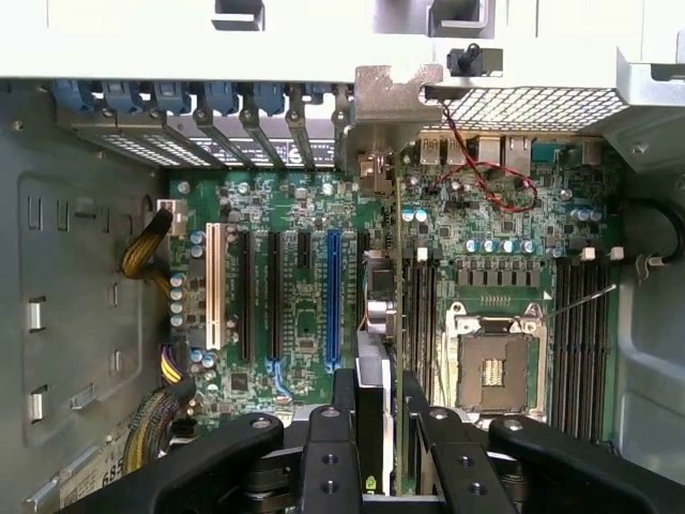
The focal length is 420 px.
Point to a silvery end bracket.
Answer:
(397,102)

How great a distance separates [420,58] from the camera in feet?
0.472

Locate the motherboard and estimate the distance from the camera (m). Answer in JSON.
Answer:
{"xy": [305, 331], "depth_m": 0.298}

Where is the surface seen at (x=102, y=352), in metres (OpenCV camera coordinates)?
(-0.129, 0.049, 0.225)

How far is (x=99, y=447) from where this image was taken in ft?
0.730

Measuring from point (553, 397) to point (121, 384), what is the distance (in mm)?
289

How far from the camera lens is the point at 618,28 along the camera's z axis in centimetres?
31.2

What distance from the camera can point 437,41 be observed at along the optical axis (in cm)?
14.4

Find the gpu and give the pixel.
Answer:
(399, 267)

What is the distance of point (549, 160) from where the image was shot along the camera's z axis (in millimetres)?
293

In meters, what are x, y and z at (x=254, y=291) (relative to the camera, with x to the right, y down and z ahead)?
(-0.061, 0.021, 0.295)

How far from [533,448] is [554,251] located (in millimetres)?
231

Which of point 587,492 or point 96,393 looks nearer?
point 587,492

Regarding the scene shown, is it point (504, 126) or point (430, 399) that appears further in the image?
point (430, 399)

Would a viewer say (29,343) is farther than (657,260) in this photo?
No

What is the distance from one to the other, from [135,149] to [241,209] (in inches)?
3.26

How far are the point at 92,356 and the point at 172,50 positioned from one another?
0.159 meters

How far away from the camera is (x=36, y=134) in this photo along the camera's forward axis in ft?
0.570

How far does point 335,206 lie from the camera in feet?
0.970

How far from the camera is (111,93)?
16.9 centimetres

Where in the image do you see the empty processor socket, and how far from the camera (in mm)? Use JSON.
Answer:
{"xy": [493, 363], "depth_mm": 300}
